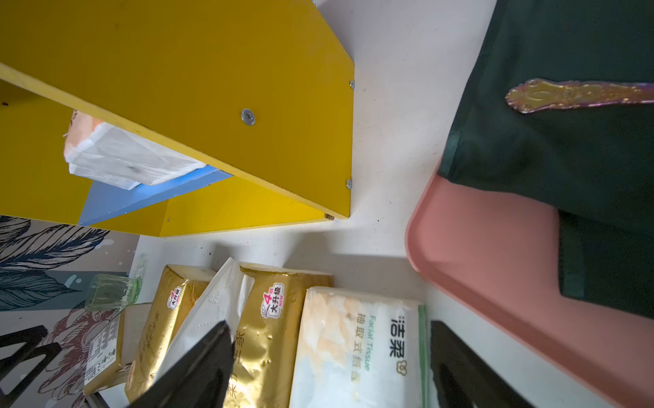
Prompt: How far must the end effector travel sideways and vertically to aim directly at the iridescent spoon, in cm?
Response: Just 15.1 cm right and 7.8 cm up.

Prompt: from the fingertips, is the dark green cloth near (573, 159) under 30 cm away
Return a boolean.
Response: true

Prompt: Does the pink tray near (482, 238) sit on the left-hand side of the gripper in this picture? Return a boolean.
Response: false

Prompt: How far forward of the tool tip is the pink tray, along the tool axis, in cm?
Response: About 8.1 cm along the axis.

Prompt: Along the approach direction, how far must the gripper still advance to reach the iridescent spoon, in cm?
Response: The iridescent spoon is 12.0 cm ahead.

